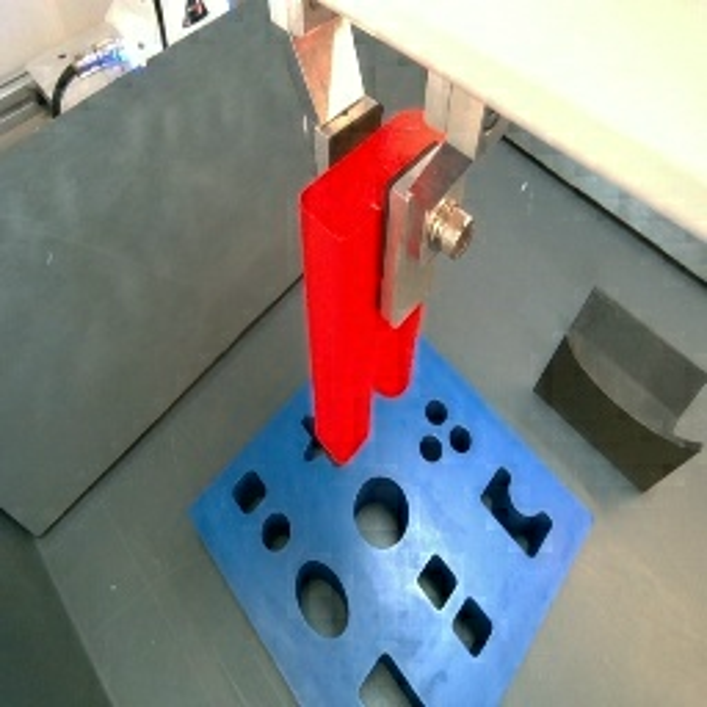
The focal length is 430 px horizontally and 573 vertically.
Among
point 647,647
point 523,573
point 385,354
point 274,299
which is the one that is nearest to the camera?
point 385,354

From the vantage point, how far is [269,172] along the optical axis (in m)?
0.46

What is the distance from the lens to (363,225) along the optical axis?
0.12m

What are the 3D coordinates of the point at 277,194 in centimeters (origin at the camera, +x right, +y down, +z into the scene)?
(-7.2, -13.0, 46.2)

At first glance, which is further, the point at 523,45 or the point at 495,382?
the point at 495,382

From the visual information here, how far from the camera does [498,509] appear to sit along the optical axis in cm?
36.3

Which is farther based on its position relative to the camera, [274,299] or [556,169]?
[556,169]

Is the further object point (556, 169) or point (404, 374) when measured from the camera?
point (556, 169)

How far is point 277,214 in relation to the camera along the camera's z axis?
1.524 ft

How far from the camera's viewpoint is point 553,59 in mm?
66

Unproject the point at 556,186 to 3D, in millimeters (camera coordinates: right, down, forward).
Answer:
(276, -167, 561)

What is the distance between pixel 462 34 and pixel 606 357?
0.45 meters

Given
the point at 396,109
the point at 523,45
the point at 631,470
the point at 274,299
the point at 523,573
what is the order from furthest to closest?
the point at 396,109 → the point at 274,299 → the point at 631,470 → the point at 523,573 → the point at 523,45

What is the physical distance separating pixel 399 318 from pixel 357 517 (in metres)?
0.27

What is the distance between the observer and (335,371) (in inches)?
6.00

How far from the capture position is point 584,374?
38.1 centimetres

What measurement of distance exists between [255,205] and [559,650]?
409mm

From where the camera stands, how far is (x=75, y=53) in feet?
2.07

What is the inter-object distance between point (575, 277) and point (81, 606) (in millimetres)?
552

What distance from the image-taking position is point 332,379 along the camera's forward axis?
157 millimetres

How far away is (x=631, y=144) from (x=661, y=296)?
53.3 cm

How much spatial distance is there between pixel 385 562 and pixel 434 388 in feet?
0.40

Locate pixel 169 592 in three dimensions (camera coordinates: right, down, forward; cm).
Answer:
(-14.5, 14.7, 35.6)
